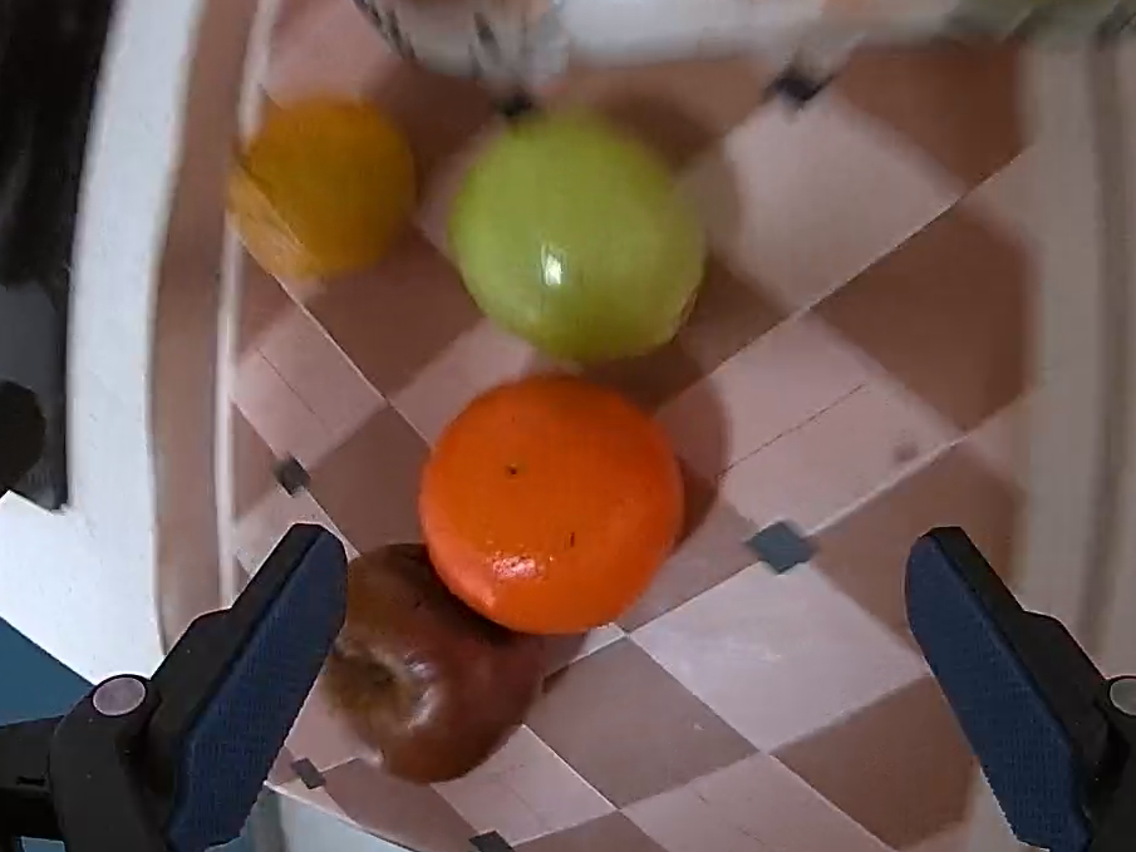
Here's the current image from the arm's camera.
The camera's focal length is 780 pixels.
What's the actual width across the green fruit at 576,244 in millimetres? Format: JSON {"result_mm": 59}
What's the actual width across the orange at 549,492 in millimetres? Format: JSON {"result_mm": 58}
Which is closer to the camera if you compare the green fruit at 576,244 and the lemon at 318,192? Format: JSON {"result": "green fruit"}
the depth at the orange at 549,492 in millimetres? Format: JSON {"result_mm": 163}
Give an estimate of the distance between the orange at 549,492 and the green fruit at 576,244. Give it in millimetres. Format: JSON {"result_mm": 53}
